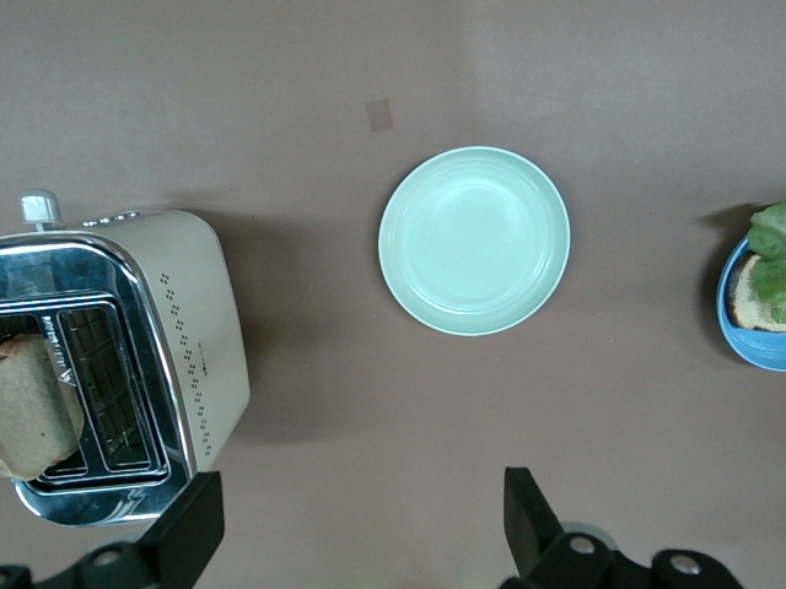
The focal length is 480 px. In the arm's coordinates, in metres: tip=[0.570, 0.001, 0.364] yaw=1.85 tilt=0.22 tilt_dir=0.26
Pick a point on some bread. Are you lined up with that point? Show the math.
Bread: at (42, 420)
Spot straight below the gripper: (387, 258)
Gap right in the image ≈ -0.263 m
Gap up in the image ≈ -0.082 m
Image right, in the arm's axes = (cos(yaw), sin(yaw)) = (cos(1.85), sin(1.85)) = (-0.276, 0.961)
Image up, in the arm's axes = (-sin(yaw), cos(yaw)) = (-0.961, -0.276)
Move = gap right · image right + gap up · image up = -0.263 · (-0.276, 0.961) + (-0.082) · (-0.961, -0.276) = (0.151, -0.230) m
New position = tip + move = (0.570, 0.001) + (0.151, -0.230) = (0.721, -0.229) m
Length of the move = √(0.151² + (-0.230)²) = 0.275 m
Lined up (within 0.02 m)? 0.275 ≥ 0.02, so no
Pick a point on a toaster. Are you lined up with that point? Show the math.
Toaster: at (127, 293)
Spot straight below the gripper: (387, 258)
Gap right in the image ≈ -0.184 m
Gap up in the image ≈ 0.014 m (measured in the arm's xy plane; from this camera angle, the point appears below the landing spot)
Image right, in the arm's axes = (cos(yaw), sin(yaw)) = (cos(1.85), sin(1.85)) = (-0.276, 0.961)
Image up, in the arm's axes = (-sin(yaw), cos(yaw)) = (-0.961, -0.276)
Move = gap right · image right + gap up · image up = -0.184 · (-0.276, 0.961) + 0.014 · (-0.961, -0.276) = (0.037, -0.181) m
New position = tip + move = (0.570, 0.001) + (0.037, -0.181) = (0.607, -0.180) m
Length of the move = √(0.037² + (-0.181)²) = 0.185 m
Lined up (within 0.02 m)? 0.185 ≥ 0.02, so no
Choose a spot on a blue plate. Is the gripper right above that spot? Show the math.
Blue plate: at (475, 227)
Spot straight below the gripper: (387, 258)
Gap right in the image ≈ 0.093 m
Gap up in the image ≈ 0.028 m
Image right, in the arm's axes = (cos(yaw), sin(yaw)) = (cos(1.85), sin(1.85)) = (-0.276, 0.961)
Image up, in the arm's axes = (-sin(yaw), cos(yaw)) = (-0.961, -0.276)
Move = gap right · image right + gap up · image up = 0.093 · (-0.276, 0.961) + 0.028 · (-0.961, -0.276) = (-0.053, 0.082) m
New position = tip + move = (0.570, 0.001) + (-0.053, 0.082) = (0.517, 0.083) m
Length of the move = √((-0.053)² + 0.082²) = 0.098 m
Lined up (within 0.02 m)? 0.098 ≥ 0.02, so no
